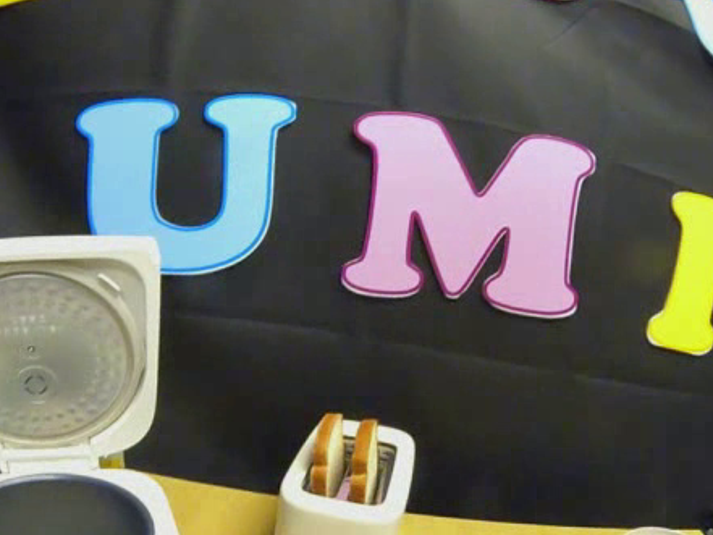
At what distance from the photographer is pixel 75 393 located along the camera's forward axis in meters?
0.413

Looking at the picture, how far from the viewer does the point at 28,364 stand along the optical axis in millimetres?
387

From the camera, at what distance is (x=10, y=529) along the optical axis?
350 millimetres

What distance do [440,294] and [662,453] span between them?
0.499m

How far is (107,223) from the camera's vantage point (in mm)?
706

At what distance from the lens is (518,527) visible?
63.5 centimetres

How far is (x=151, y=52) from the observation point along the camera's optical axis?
69.3cm

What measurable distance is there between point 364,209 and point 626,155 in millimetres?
414

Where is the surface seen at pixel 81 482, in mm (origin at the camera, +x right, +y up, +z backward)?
(-256, -220, -392)

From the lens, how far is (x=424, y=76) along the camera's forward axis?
0.696 meters

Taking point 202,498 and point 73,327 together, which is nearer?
point 73,327

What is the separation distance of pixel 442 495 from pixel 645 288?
1.578 feet

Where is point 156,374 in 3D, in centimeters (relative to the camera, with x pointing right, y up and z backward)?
(-18.3, -10.7, -43.8)

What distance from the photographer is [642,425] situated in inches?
28.21

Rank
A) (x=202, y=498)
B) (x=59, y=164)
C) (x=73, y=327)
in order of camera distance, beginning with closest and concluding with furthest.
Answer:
(x=73, y=327)
(x=202, y=498)
(x=59, y=164)

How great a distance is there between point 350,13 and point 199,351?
619mm

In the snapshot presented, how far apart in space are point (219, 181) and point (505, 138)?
404 mm

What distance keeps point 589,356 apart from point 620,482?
0.851 feet

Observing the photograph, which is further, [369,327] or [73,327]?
[369,327]

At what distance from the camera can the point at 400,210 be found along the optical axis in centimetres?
70.4

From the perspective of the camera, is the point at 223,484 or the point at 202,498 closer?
the point at 202,498

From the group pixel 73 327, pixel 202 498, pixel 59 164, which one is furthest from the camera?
pixel 59 164

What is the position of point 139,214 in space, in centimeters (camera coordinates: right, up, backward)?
(-30.6, 10.0, -70.6)
